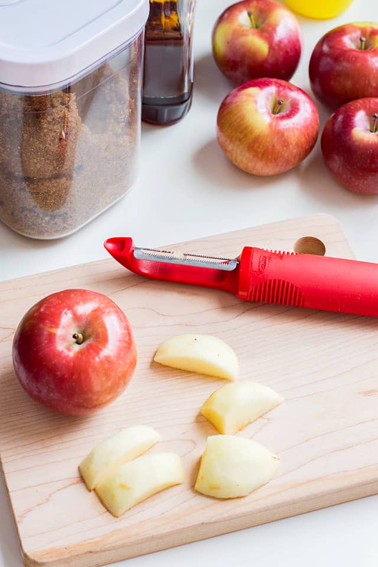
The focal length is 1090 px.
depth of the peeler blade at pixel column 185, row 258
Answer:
69.7 centimetres.
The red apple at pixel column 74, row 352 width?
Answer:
Around 7.1 centimetres, I'd say.
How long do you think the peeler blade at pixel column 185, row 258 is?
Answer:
Best guess, 6.7 centimetres.
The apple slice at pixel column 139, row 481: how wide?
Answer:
I'd estimate 2.1 centimetres.
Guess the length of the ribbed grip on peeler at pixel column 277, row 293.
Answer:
I make the ribbed grip on peeler at pixel column 277, row 293 about 3.4 centimetres.
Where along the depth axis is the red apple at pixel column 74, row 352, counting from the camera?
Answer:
Roughly 61.5 centimetres.
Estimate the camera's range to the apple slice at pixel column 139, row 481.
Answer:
Roughly 60.5 centimetres.
